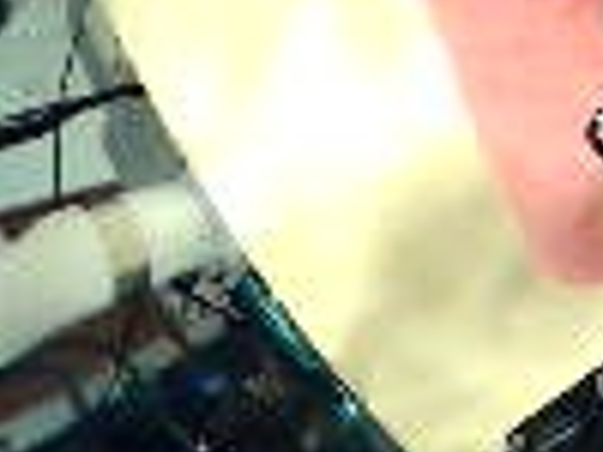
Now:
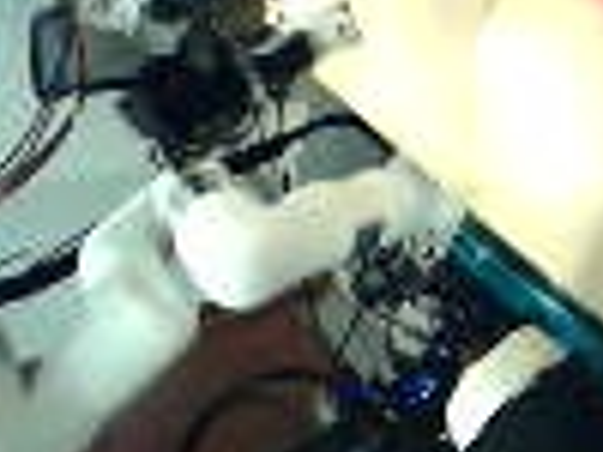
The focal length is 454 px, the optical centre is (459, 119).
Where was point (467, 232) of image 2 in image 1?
[250, 277]
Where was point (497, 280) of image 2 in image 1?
[282, 330]
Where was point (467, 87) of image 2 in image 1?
[266, 132]
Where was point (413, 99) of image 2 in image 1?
[204, 116]
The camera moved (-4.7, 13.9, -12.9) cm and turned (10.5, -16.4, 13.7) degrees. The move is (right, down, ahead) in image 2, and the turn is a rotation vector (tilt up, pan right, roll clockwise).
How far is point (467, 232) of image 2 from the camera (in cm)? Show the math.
Same point in image 1: (250, 277)
Lens distortion: too large to triangulate
Estimated depth: about 58.7 cm
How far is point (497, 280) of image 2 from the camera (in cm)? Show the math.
Same point in image 1: (282, 330)
Lens distortion: too large to triangulate
Estimated depth: about 57.0 cm
